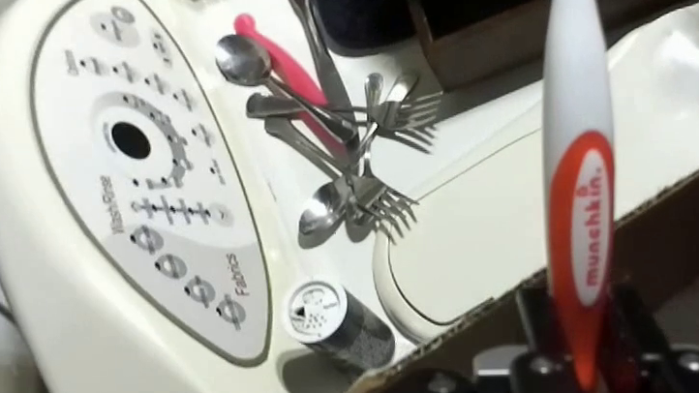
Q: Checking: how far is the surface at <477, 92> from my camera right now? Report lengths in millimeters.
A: 529 mm.
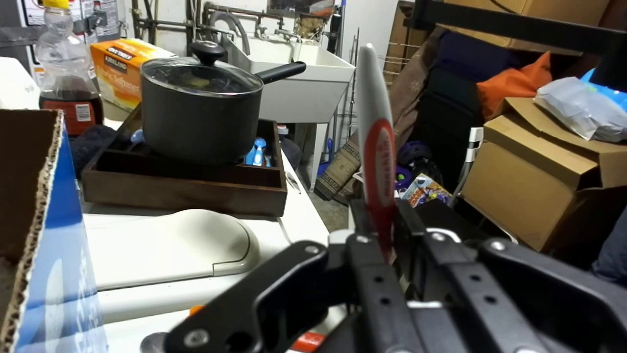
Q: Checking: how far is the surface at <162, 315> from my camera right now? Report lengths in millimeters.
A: 404 mm.
